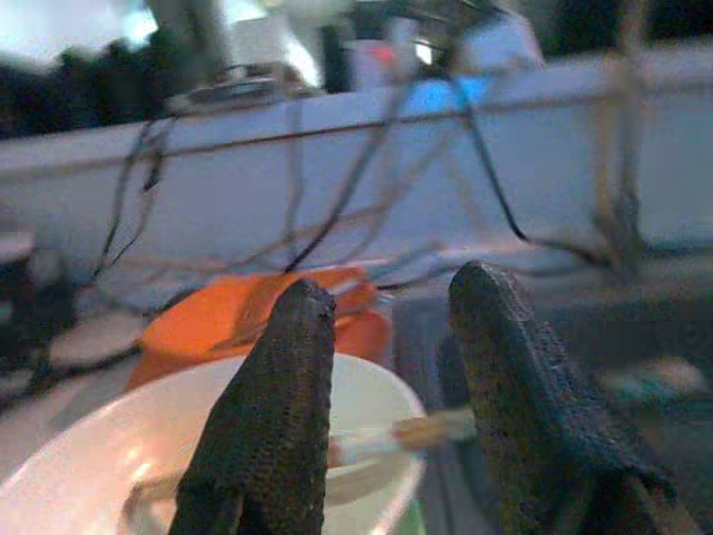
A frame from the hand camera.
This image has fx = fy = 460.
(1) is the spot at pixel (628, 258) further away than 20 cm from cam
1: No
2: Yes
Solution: 2
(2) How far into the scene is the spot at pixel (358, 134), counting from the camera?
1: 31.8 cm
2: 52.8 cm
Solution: 2
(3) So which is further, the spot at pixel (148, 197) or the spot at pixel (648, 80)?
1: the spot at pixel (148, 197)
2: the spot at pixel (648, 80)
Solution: 1
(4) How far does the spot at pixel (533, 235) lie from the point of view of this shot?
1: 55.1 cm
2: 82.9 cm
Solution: 1
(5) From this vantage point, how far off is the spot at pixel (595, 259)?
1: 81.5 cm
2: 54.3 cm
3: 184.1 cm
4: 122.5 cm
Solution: 2
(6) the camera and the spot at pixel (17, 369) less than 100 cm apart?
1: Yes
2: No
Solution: 1
